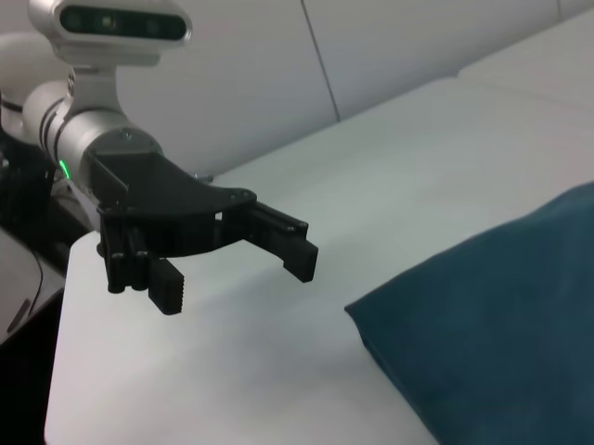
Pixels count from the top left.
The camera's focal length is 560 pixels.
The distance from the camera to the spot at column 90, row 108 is 14.6 inches.
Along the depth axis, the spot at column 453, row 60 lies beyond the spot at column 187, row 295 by 13.7 inches.
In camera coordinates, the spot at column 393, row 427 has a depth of 13.0 inches.
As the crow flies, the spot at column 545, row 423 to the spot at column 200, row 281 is 13.9 inches.
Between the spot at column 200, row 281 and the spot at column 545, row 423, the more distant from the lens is the spot at column 200, row 281.
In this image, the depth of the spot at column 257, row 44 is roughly 31.4 inches.
